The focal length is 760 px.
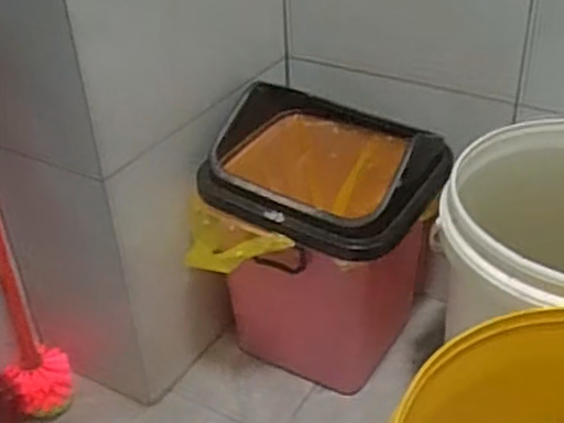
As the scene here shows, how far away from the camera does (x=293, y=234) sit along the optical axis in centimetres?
84.6

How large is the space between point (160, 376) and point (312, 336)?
0.660 ft

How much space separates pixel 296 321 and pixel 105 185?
31.3cm

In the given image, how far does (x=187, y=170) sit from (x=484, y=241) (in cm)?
38.3

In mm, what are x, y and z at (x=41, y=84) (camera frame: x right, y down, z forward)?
(-243, -128, 783)

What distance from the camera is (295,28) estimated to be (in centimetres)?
100.5

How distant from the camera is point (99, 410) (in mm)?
984

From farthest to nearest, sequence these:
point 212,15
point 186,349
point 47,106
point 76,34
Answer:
point 186,349
point 212,15
point 47,106
point 76,34

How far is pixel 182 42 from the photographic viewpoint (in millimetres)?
863

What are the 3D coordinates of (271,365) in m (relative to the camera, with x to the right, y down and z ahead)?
(-0.014, 0.208, 1.036)

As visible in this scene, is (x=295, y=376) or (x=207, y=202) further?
(x=295, y=376)

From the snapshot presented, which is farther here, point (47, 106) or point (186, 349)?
point (186, 349)

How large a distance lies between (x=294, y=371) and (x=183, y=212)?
10.38 inches

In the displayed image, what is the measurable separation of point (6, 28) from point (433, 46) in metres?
0.504

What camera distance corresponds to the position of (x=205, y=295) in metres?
1.016

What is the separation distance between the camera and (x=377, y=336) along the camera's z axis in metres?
0.996

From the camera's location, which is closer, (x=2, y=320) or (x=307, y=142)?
(x=2, y=320)

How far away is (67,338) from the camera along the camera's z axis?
99.9 centimetres

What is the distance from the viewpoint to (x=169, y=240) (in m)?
0.928

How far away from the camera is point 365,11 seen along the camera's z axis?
0.984 meters

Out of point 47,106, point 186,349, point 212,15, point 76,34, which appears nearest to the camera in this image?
point 76,34

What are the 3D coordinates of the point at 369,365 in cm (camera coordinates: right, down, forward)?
(11.5, 20.2, 99.9)

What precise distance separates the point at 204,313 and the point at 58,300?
186mm
